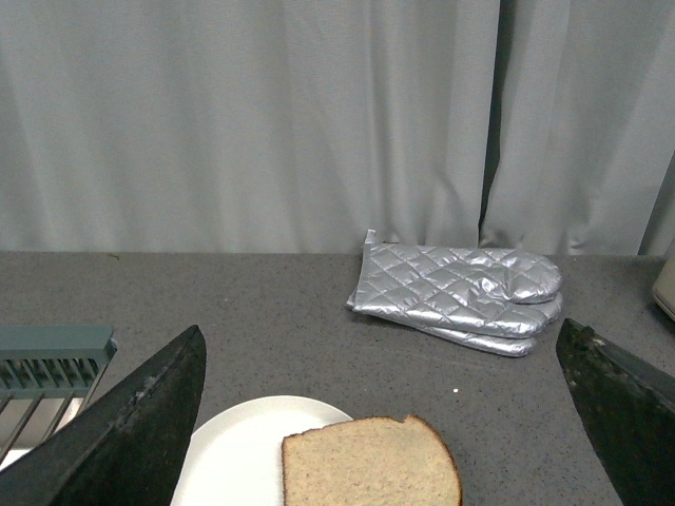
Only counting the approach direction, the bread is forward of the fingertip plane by 5 inches.
